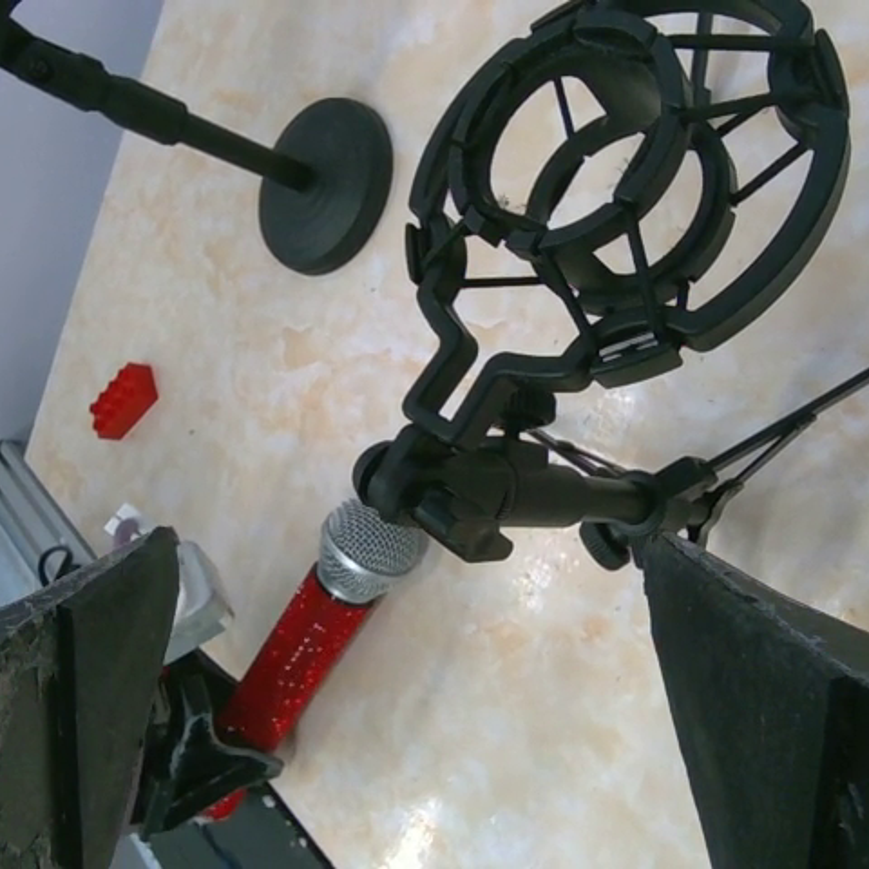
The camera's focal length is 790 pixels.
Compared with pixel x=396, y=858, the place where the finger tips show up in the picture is higher.
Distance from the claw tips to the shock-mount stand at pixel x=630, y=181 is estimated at 8 centimetres.
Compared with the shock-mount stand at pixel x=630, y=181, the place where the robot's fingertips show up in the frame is lower.
